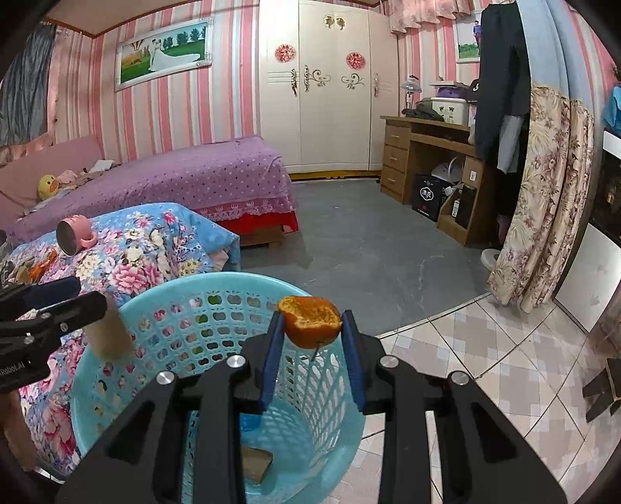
3D distance between the orange peel at 309,321 and the wooden desk at 423,154 (feet):
6
range the spot at pixel 217,113 to the purple bed at 194,174 (feet):
7
Euclidean the spot at pixel 432,262–the spot at pixel 386,324 (feet):
2
estimated depth of the purple bed at 194,174 (feet):
3
